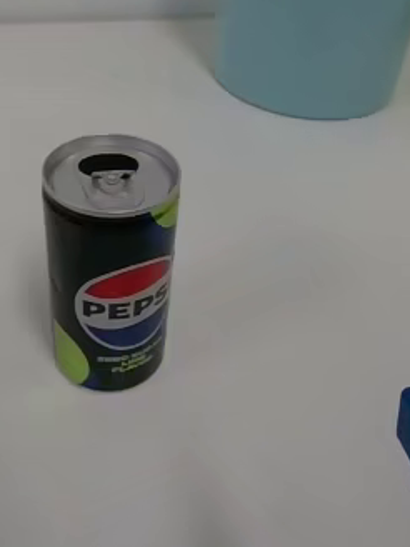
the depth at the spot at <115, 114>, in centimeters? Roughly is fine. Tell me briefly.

Depth: 48 centimetres.

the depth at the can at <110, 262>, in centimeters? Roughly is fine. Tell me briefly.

Depth: 24 centimetres.

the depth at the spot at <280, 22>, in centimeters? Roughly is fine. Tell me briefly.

Depth: 45 centimetres.

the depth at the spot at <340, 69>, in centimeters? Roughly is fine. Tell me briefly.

Depth: 46 centimetres.

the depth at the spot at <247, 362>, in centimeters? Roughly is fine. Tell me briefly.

Depth: 31 centimetres.

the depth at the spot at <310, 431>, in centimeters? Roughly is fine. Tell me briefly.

Depth: 28 centimetres.

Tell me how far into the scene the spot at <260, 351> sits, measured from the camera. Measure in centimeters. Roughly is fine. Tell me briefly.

About 31 centimetres from the camera.

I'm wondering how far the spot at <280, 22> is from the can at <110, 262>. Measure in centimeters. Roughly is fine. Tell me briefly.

Around 29 centimetres, point to point.

